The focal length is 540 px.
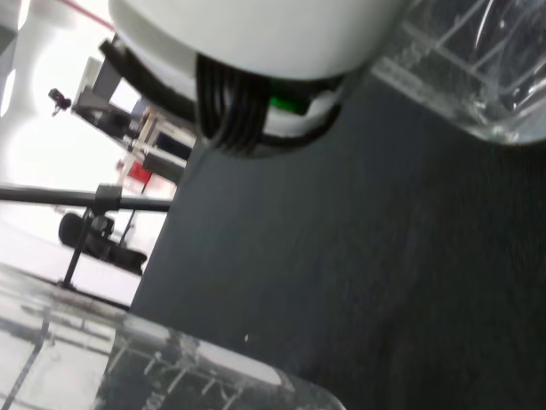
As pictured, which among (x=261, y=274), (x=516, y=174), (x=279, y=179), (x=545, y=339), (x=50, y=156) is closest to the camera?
(x=545, y=339)

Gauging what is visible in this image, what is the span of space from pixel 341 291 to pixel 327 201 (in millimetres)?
52

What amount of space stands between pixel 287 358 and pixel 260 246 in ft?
0.29

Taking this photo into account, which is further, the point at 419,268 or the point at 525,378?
the point at 419,268

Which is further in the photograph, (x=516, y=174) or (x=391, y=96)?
(x=391, y=96)

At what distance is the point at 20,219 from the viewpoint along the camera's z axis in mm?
3199

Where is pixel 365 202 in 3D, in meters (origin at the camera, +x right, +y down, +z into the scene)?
(0.031, -0.001, 0.181)

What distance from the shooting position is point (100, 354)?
0.10m

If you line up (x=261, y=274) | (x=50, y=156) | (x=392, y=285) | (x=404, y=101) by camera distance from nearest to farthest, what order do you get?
(x=392, y=285) < (x=404, y=101) < (x=261, y=274) < (x=50, y=156)

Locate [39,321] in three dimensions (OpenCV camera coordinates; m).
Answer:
(-0.043, 0.022, 0.101)

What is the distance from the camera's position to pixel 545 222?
10.5 centimetres

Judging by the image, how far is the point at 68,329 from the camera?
104 mm

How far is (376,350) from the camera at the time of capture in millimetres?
137

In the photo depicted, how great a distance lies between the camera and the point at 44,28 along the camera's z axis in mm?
3962

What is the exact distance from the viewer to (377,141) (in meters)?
0.19

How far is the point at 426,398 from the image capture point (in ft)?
0.37

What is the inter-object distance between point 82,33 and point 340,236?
13.928ft

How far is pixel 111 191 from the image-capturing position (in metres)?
0.73

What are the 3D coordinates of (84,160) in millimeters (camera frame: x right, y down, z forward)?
(-1507, -356, 4380)

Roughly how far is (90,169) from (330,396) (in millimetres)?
4526

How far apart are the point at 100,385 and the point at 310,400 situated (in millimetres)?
48

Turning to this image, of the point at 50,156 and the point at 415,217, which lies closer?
the point at 415,217

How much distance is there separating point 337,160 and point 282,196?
0.175 ft
